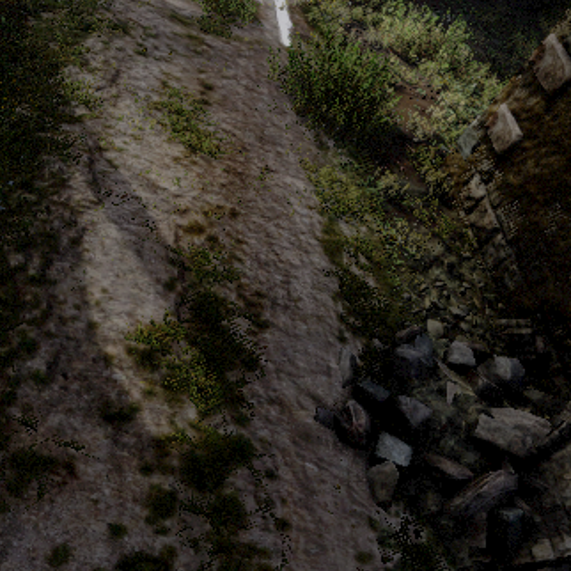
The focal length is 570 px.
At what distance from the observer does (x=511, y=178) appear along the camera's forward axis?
766cm

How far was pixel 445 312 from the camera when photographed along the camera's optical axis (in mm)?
6963

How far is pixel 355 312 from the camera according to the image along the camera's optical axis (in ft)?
20.1

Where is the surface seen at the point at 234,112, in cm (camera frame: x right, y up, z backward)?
(-72, 228, -778)

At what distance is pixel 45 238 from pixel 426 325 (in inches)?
166

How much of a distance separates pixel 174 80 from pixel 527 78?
4.40 m

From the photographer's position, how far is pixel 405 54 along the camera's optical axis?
11885mm

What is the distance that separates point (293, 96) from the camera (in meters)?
8.57

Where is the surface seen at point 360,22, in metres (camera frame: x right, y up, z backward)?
(1.39, 5.16, -12.08)

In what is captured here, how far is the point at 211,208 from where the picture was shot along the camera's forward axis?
6338 millimetres

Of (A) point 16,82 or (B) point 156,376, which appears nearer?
(B) point 156,376

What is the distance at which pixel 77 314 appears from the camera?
470 centimetres

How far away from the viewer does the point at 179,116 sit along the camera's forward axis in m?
7.07

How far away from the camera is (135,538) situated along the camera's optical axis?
3.76m

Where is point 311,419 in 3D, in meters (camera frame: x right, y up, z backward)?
(0.21, -1.19, -4.98)

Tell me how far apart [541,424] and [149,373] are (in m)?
3.67

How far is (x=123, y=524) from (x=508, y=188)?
6178 millimetres

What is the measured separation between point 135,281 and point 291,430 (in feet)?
6.49

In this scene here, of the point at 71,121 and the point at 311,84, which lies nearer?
the point at 71,121

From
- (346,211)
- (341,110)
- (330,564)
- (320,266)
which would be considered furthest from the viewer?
(341,110)

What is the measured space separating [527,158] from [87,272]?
543cm

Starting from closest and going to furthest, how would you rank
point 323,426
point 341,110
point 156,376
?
point 156,376 < point 323,426 < point 341,110

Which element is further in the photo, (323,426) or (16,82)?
(16,82)
